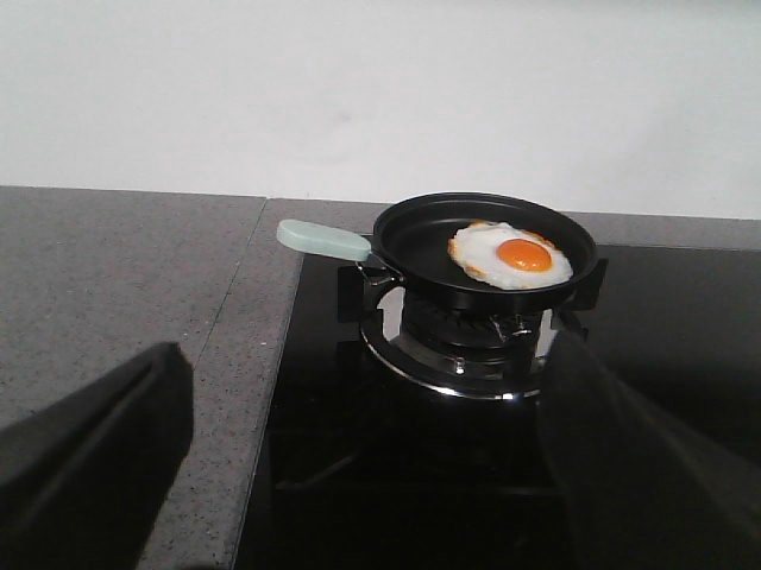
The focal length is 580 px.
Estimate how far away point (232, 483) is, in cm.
33.6
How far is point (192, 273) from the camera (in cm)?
54.1
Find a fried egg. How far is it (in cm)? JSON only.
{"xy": [508, 258], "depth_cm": 43.1}
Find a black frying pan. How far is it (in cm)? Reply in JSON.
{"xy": [413, 230], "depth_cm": 48.9}
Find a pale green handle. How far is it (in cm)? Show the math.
Pixel: (302, 236)
Endpoints: (278, 232), (370, 248)
Span in pixels = √((370 - 278)² + (248 - 232)²) = 93 px
Actual span ≈ 6.2 cm
Depth = focal length × actual span / span in pixels = 580 × 6.2 / 93 = 38.7 cm
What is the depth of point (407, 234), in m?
0.482
